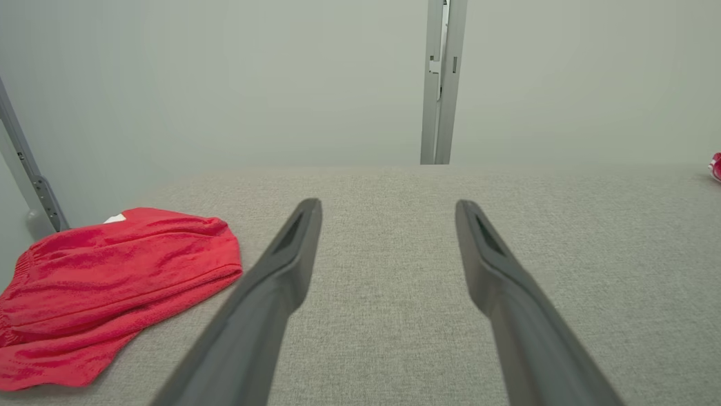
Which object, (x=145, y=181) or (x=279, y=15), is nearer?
(x=279, y=15)

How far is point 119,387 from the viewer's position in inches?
9.16

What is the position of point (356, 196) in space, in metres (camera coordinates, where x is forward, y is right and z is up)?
(0.436, -0.005, 0.009)

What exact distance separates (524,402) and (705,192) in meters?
0.579

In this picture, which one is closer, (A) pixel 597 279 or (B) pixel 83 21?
(A) pixel 597 279

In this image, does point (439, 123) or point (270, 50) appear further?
point (439, 123)

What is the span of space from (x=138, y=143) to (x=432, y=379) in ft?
2.997

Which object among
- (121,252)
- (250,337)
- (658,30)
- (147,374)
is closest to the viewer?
(250,337)

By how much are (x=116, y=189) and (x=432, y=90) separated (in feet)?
2.851

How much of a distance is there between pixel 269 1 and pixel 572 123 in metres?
0.761

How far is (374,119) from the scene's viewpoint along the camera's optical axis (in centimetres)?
81.3

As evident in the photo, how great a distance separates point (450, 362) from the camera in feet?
0.773

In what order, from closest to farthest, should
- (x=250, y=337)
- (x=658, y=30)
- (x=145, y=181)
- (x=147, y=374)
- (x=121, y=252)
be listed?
(x=250, y=337)
(x=147, y=374)
(x=121, y=252)
(x=658, y=30)
(x=145, y=181)

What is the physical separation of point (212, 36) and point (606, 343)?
847 millimetres

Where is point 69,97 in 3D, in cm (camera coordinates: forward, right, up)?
(80.0, -69.5, 25.1)

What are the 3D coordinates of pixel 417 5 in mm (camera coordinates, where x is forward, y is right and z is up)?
(690, 121, 421)

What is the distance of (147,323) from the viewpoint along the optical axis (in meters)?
0.268

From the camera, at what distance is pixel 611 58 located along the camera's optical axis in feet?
2.370

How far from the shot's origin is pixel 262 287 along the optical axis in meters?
0.075

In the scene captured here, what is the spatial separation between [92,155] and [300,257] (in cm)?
104.8

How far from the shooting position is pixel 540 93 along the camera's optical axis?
30.22 inches

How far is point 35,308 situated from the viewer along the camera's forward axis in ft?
0.830

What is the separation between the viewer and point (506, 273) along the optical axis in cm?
7.9
